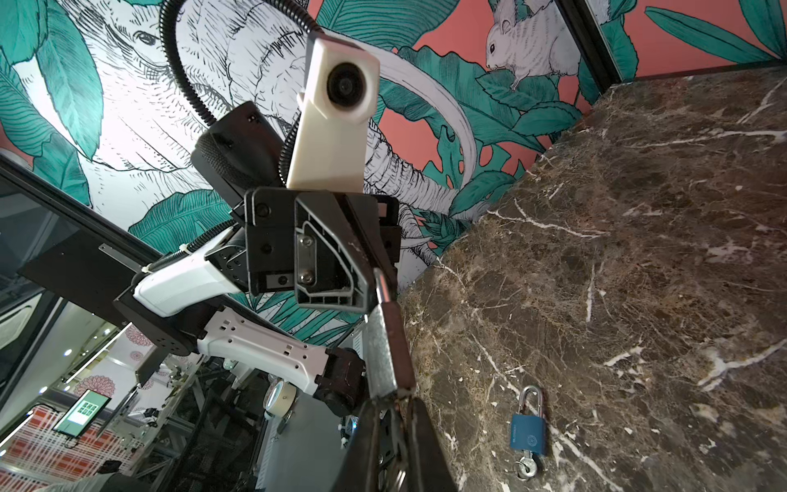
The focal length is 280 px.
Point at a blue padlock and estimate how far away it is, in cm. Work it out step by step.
Position in the image: (528, 426)
Edge pixels: (511, 419), (544, 420)
Size in pixels = √((544 − 511)² + (420 − 419)²) = 33 px
True size ≈ 3.6 cm
Distance from the camera = focal length × true size ÷ size in pixels = 280 × 3.6 ÷ 33 = 30.5 cm
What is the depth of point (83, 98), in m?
0.539
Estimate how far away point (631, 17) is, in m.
0.500
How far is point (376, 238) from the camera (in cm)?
14.3
